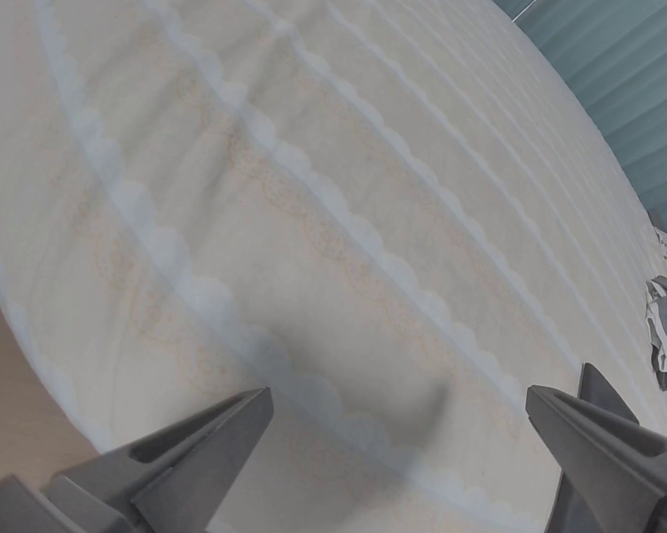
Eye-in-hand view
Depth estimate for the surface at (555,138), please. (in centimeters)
It's about 34.4 cm away.

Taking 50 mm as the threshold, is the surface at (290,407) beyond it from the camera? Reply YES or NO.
YES.

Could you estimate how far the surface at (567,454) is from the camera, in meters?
The camera is 0.049 m from the surface at (567,454).

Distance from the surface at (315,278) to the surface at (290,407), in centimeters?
roughly 5.7 cm

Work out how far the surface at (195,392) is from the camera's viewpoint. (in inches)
Maybe 3.8 in.

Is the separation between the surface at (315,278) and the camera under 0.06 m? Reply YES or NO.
NO.

